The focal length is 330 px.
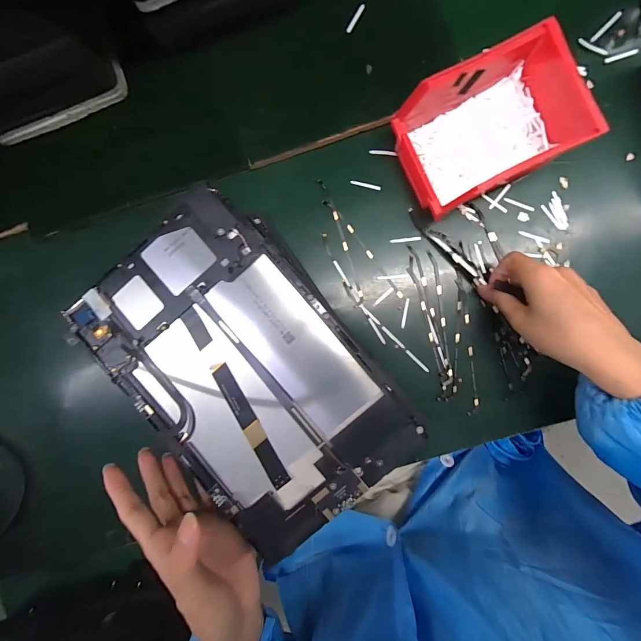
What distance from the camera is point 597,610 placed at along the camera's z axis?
9.30 inches

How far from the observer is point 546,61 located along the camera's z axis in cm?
28.9

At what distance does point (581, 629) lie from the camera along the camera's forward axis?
0.729 ft

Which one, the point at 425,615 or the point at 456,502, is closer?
the point at 425,615

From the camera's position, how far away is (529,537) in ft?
1.13

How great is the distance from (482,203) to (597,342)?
6.84 inches

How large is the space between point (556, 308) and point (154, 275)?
31.0 centimetres

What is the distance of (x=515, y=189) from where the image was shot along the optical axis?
0.34m

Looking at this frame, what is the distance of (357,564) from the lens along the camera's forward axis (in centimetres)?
36.1

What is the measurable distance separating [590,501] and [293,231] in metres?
0.41

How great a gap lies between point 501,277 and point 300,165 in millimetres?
234

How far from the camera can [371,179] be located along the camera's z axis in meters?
0.35

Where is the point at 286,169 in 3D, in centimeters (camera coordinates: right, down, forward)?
(-3.6, -15.9, 35.2)

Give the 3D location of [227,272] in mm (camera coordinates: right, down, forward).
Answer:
(-67, -34, 238)

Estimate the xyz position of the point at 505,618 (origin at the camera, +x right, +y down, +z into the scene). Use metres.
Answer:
(0.129, 0.207, 0.231)

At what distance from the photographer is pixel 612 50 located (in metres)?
0.34

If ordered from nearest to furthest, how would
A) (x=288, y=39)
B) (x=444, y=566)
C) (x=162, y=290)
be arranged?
(x=162, y=290), (x=444, y=566), (x=288, y=39)

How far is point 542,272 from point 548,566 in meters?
0.25

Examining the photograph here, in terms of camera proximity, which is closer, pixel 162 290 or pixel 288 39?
pixel 162 290

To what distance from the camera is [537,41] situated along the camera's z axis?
28.6 cm

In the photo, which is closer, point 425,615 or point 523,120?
point 425,615

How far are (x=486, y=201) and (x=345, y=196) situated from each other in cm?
14.8

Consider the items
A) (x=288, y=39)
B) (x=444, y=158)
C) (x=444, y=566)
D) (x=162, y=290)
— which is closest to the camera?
(x=162, y=290)
